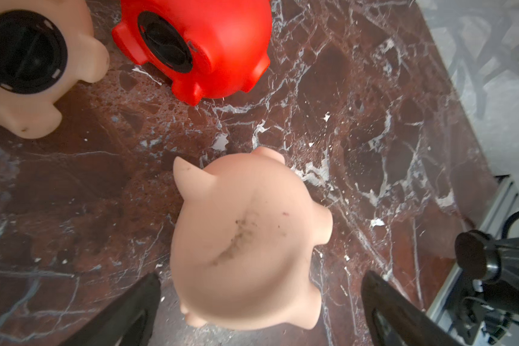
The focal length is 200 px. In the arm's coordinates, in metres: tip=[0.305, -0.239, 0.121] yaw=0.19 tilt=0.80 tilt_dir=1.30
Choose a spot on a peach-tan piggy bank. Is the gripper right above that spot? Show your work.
Peach-tan piggy bank: at (251, 223)
Spot straight below the gripper: (246, 273)
Offset right in the image ≈ 0.003 m
Offset up in the image ≈ 0.024 m
Image right, in the arm's axes = (cos(yaw), sin(yaw)) = (cos(0.19), sin(0.19)) = (0.982, 0.189)
Image up, in the arm's axes = (-sin(yaw), cos(yaw)) = (-0.189, 0.982)
Move = offset right × image right + offset up × image up = 0.003 × (0.982, 0.189) + 0.024 × (-0.189, 0.982) = (-0.002, 0.024) m
Target = tip + move = (0.305, -0.239) + (-0.002, 0.024) = (0.303, -0.215) m
Distance to move = √((-0.002)² + 0.024²) = 0.024 m
Lined up (within 0.02 m)? 0.024 ≥ 0.02, so no
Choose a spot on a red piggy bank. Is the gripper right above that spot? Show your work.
Red piggy bank: at (199, 32)
Spot straight below the gripper: (246, 273)
Offset right in the image ≈ -0.034 m
Offset up in the image ≈ 0.133 m
Image right, in the arm's axes = (cos(yaw), sin(yaw)) = (cos(0.19), sin(0.19)) = (0.982, 0.189)
Image up, in the arm's axes = (-sin(yaw), cos(yaw)) = (-0.189, 0.982)
Move = offset right × image right + offset up × image up = -0.034 × (0.982, 0.189) + 0.133 × (-0.189, 0.982) = (-0.059, 0.124) m
Target = tip + move = (0.305, -0.239) + (-0.059, 0.124) = (0.246, -0.115) m
Distance to move = √((-0.059)² + 0.124²) = 0.137 m
Lined up (within 0.02 m)? 0.137 ≥ 0.02, so no
